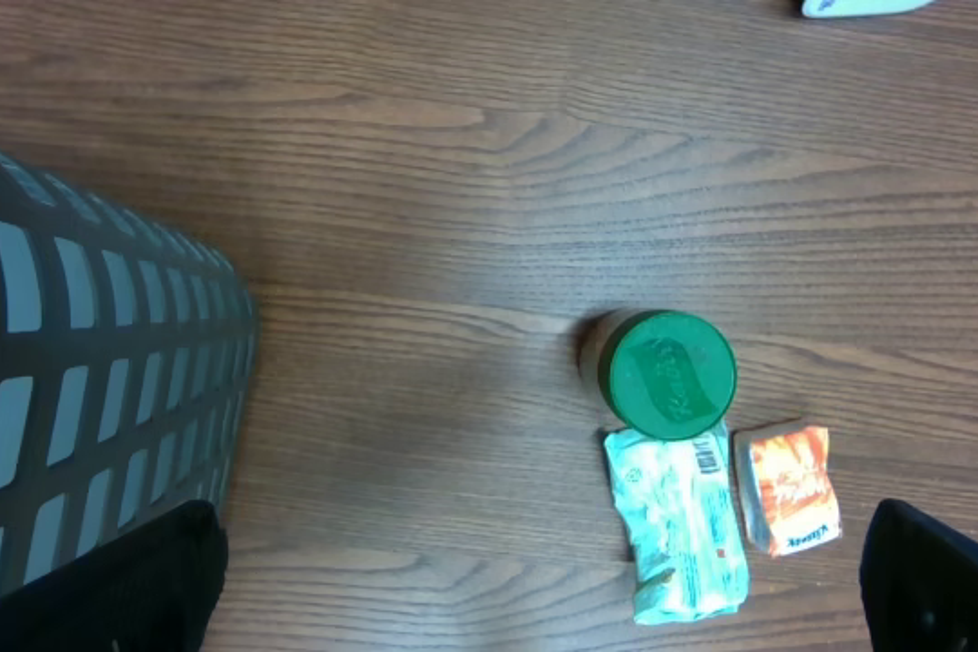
- How wide is the orange packet at [781, 460] from the gripper's point of view?
- 5.3 cm
- depth check: the green-lidded jar vs the grey basket, which is farther
- the green-lidded jar
- Actual length of the orange packet at [781, 460], please.
- 7.7 cm
